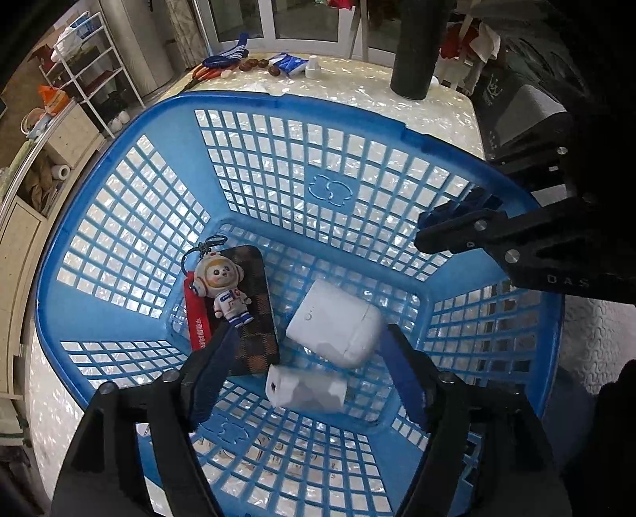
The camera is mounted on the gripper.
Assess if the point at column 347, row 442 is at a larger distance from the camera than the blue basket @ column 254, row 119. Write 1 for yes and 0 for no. 1
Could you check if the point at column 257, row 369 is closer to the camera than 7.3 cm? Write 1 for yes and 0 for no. 0
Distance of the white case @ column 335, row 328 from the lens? Roughly 16.5 cm.
